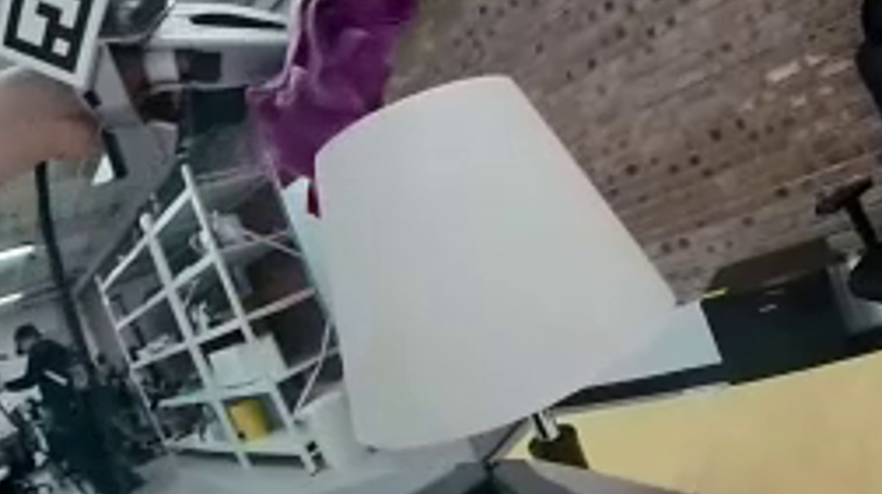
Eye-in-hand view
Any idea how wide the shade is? 16.1 cm
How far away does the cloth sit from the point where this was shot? 31.6 cm
